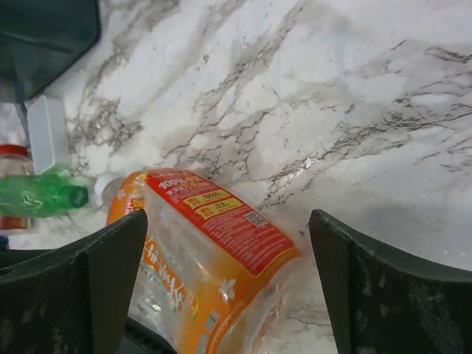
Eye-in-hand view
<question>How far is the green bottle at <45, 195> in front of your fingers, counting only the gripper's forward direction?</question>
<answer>about 14.0 centimetres</answer>
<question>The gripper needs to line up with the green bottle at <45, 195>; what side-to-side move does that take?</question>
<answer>24.0 centimetres left</answer>
